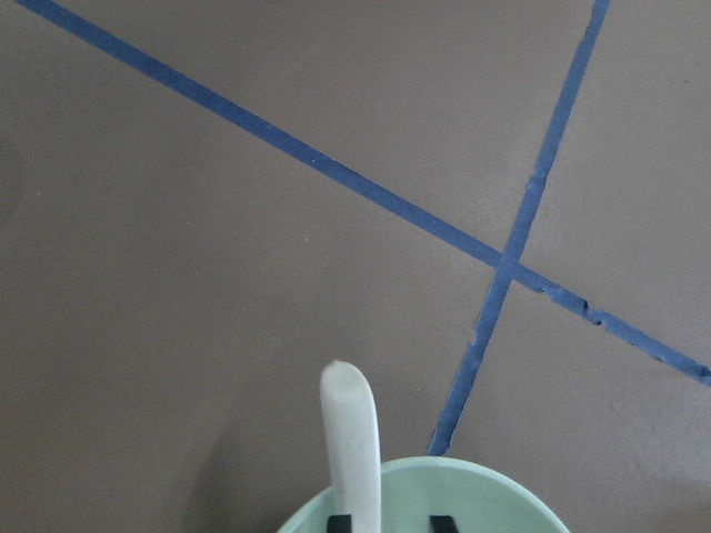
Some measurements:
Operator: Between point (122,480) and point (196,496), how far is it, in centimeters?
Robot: 2.9 centimeters.
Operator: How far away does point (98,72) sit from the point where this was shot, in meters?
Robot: 0.246 meters.
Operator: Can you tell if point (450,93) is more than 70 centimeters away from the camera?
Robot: No.
